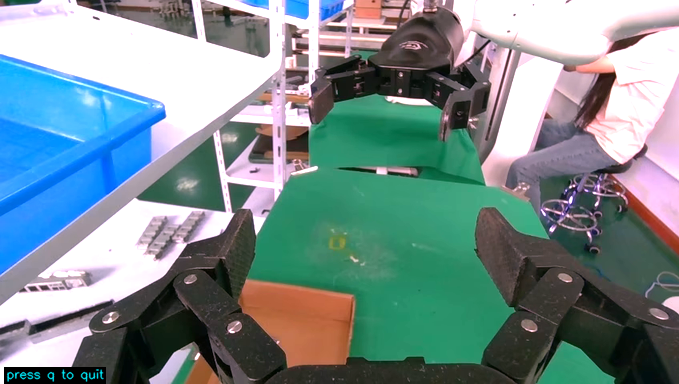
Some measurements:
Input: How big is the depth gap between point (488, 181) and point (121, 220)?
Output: 3.5 feet
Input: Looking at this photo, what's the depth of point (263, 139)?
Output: 6.9 feet
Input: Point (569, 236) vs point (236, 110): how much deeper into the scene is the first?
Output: 5.4 feet
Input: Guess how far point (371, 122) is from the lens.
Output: 4.5 feet
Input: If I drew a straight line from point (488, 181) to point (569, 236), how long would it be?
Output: 2.4 feet
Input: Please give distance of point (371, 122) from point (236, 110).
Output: 2.9 feet
